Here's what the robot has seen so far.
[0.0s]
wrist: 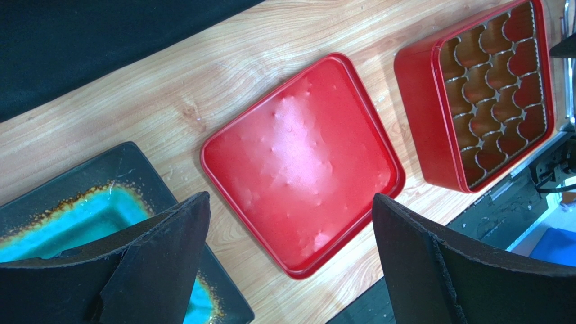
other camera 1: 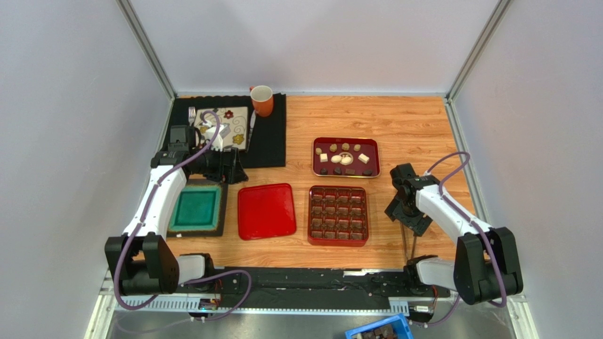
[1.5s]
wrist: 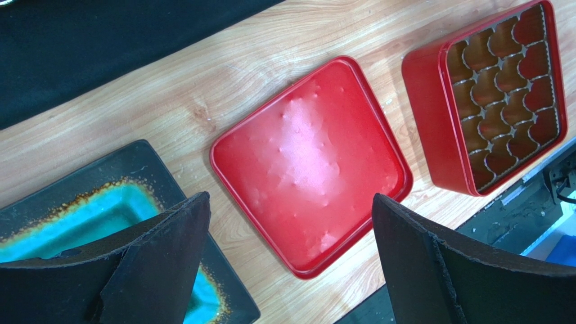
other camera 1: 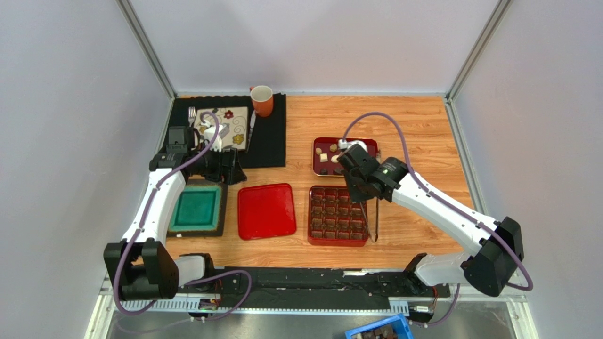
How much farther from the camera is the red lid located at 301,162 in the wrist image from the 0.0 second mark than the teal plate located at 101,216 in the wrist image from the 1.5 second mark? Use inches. 2.8 inches
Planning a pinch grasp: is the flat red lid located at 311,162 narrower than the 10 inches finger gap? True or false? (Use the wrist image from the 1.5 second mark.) true
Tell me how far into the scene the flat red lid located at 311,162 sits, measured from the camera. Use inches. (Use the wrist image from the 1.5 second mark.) 12.4 inches
